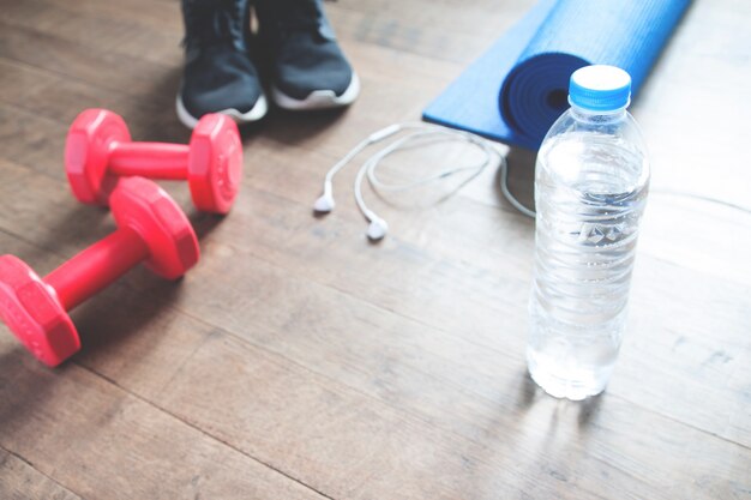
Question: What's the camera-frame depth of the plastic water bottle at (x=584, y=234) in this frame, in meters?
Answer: 0.789m

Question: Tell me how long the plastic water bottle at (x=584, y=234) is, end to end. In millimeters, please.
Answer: 218mm

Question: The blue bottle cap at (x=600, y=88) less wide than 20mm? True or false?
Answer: false

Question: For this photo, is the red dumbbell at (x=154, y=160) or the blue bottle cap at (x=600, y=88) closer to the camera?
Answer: the blue bottle cap

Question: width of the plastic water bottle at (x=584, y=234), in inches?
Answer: 2.5in

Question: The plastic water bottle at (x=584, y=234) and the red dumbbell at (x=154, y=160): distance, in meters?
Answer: 0.349m

